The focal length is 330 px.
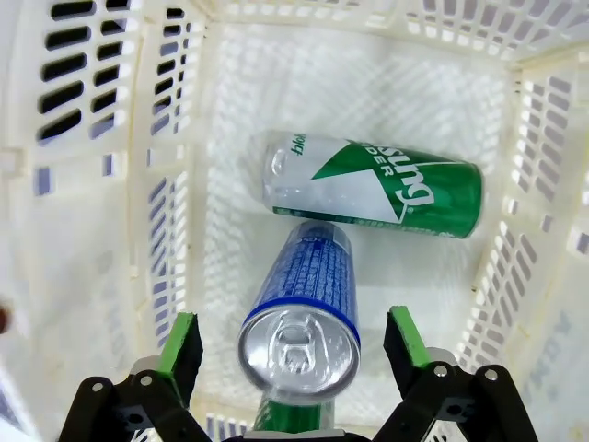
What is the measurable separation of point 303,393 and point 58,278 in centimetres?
11.2

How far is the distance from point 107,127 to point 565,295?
0.240 m

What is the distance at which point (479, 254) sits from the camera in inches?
9.34

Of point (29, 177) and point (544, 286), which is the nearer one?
point (29, 177)

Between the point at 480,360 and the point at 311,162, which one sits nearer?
the point at 311,162

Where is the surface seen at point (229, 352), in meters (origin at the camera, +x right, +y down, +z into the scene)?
(-0.059, 0.115, 0.290)

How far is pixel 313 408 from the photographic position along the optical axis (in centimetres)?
17.9

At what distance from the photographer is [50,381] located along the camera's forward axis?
98mm

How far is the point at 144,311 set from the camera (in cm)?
18.7

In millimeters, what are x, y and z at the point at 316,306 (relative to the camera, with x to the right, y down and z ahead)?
(9, 30, 124)

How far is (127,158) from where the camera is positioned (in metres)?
0.148

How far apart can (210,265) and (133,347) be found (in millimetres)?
102

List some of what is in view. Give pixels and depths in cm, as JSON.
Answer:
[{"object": "blue can", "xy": [301, 314], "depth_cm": 12.5}]

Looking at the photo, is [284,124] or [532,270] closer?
[532,270]

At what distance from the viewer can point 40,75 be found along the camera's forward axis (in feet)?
0.257

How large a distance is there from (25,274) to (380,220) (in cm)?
18.0

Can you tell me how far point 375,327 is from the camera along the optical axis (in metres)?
0.267

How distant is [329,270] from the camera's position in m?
0.158
